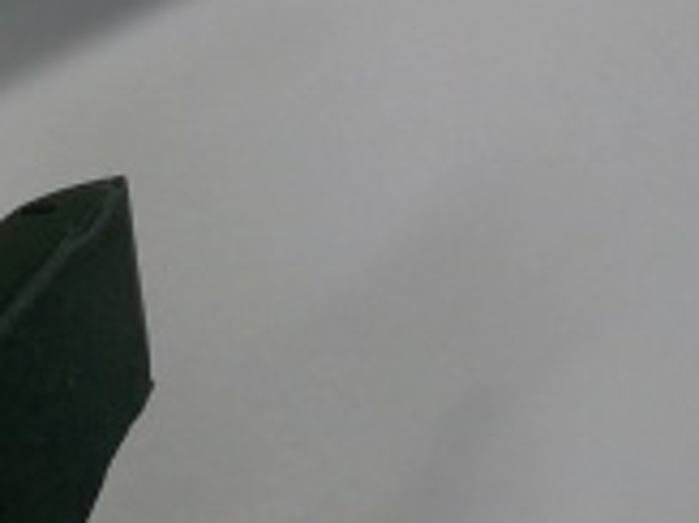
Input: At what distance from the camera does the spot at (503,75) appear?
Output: Roughly 8.7 in from the viewpoint.
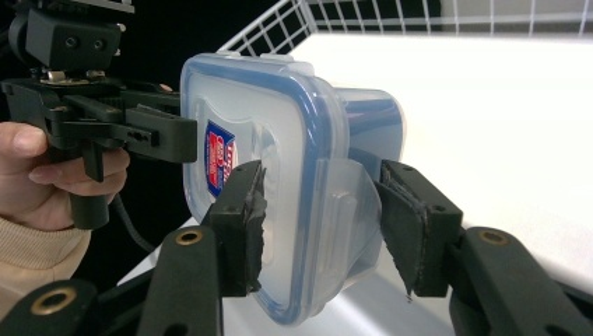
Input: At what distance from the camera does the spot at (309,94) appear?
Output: Roughly 3.1 in from the viewpoint.
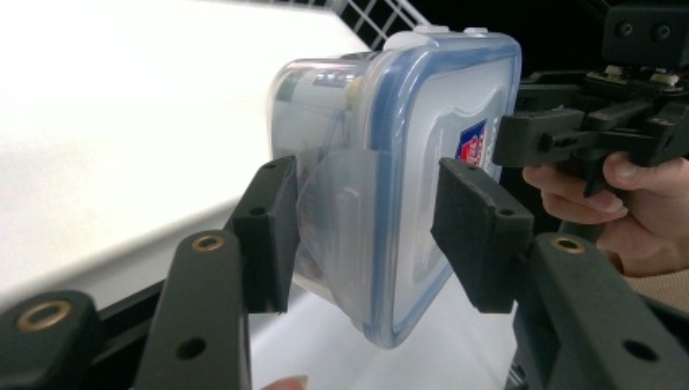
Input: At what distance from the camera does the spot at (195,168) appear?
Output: Roughly 16.2 in from the viewpoint.
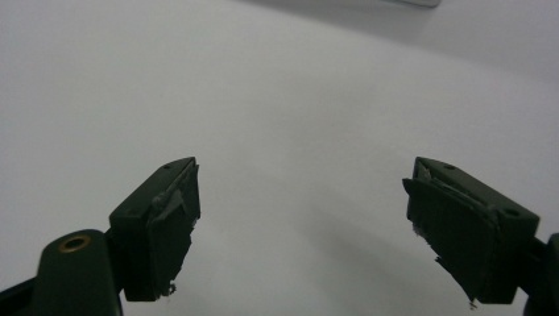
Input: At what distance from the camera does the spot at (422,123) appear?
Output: Roughly 6.6 in from the viewpoint.
